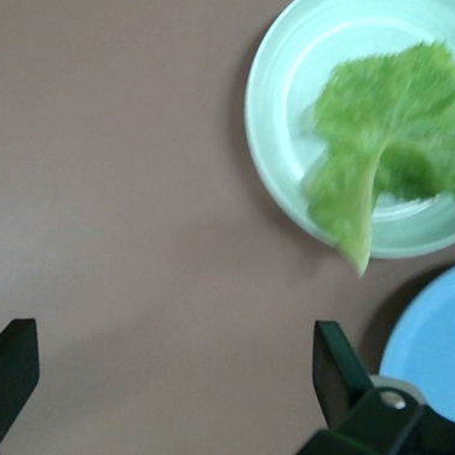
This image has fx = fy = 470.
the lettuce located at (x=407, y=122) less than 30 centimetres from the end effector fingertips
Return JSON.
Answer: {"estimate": true}
